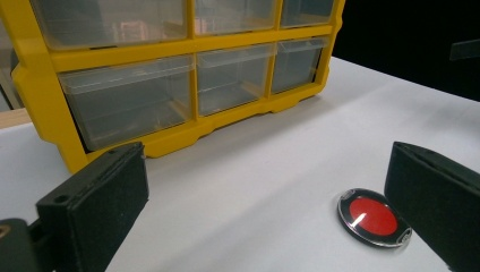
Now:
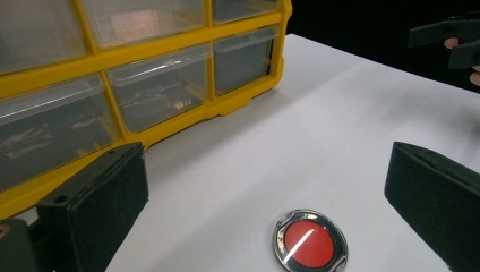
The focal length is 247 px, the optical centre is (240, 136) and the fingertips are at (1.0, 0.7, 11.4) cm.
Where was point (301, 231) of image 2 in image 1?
[363, 205]
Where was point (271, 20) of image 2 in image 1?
[323, 31]
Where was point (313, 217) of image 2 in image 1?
[372, 195]
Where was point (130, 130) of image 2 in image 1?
[199, 113]
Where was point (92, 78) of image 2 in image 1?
[186, 58]
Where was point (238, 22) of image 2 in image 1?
[298, 28]
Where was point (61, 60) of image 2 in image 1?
[166, 40]
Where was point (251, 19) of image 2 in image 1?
[309, 28]
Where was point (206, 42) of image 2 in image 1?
[272, 42]
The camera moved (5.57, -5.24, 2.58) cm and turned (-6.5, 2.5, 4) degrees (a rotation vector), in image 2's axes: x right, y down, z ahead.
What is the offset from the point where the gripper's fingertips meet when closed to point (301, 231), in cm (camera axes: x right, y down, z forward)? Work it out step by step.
Match in image 1: (363, 205)
Lens distortion: small
With the camera's turn undone = (363, 205) rotated by (6.5, -2.5, -4) degrees = (351, 167)
Parallax in y = 167 - 231 = -64 px
Pixels from centre = 167 - 136 = 31 px
Depth = (focal length · move down - pixels from centre · move ahead) / parallax = (247 · (-5.24) - 31 · 2.58) / (-64) = (-1294.28 - 79.98) / (-64) = -1374.26 / (-64) = 21.5 cm
Right of the camera = (x - centre x) · depth / focal length = (301 - 240) · 21.5 / 247 = 5.3 cm
Down from the camera = (y - centre y) · depth / focal length = (231 - 136) · 21.5 / 247 = 8.3 cm
Offset = (right, down, depth) - fingertips = (5.3, 8.3, 21.5) - (1.0, 0.7, 11.4) = (4.3, 7.6, 10.1) cm
Between the fingers? no
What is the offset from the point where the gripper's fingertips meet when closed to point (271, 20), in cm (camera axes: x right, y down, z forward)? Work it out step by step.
Match in image 1: (323, 31)
Lens distortion: small
With the camera's turn undone = (323, 31) rotated by (6.5, -2.5, -4) degrees = (307, -8)
Parallax in x = 307 - 271 = 36 px
Pixels from centre = 307 - 240 = 67 px
Depth = (focal length · move right - pixels from centre · move ahead) / parallax = (247 · 5.57 - 67 · 2.58) / 36 = (1375.79 - 172.86) / 36 = 1202.93 / 36 = 33.4 cm
Right of the camera = (x - centre x) · depth / focal length = (271 - 240) · 33.4 / 247 = 4.2 cm
Down from the camera = (y - centre y) · depth / focal length = (20 - 136) · 33.4 / 247 = -15.7 cm
Offset = (right, down, depth) - fingertips = (4.2, -15.7, 33.4) - (1.0, 0.7, 11.4) = (3.2, -16.4, 22.0) cm
Between the fingers? no
